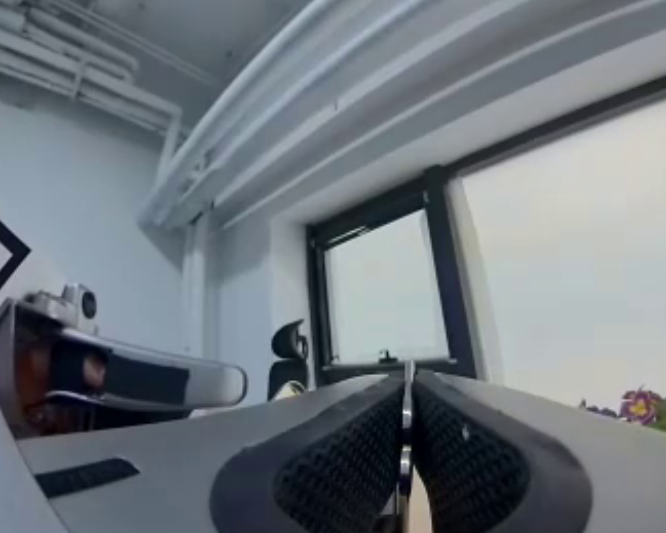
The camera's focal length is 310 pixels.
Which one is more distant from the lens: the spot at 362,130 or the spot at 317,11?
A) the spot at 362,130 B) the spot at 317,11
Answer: A
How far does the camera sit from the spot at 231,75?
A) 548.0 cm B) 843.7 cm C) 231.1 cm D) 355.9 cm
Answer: C
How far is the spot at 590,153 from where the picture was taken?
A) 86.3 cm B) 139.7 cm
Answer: A
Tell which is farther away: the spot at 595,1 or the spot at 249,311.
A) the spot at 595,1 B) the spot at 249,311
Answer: B
